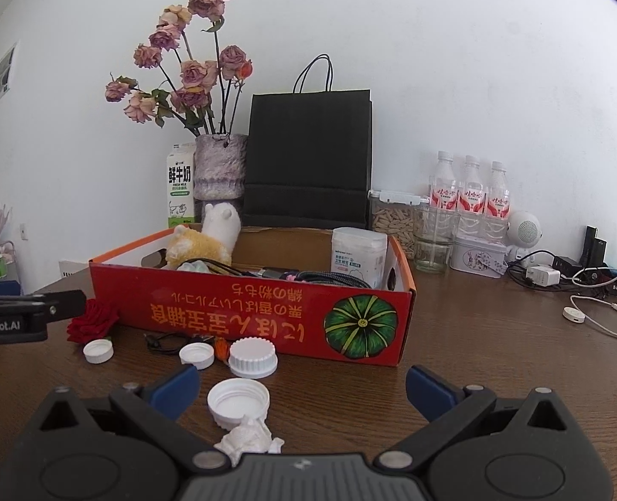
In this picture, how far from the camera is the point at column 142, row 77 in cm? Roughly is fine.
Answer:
Roughly 77cm.
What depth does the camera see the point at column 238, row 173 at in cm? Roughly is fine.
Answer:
Approximately 67cm.
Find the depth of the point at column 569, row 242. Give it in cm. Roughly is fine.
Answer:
Estimated at 57cm.
